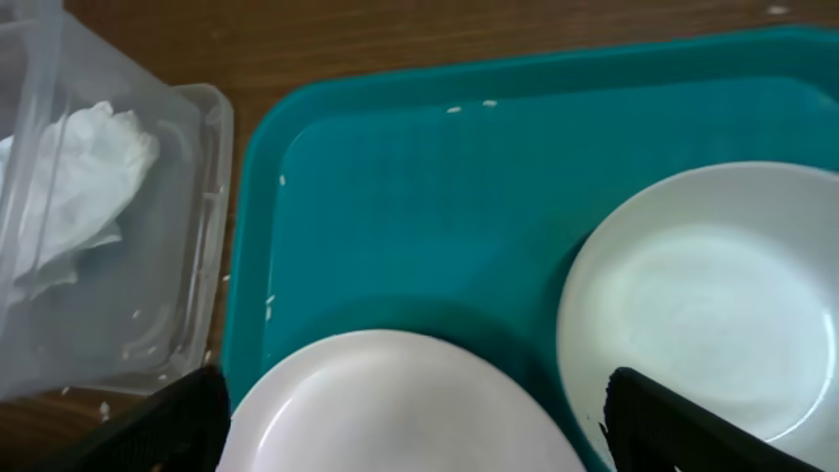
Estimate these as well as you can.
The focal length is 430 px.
The Euclidean distance from the gripper fingertips to the teal tray at (420, 198) is 13.8 cm.
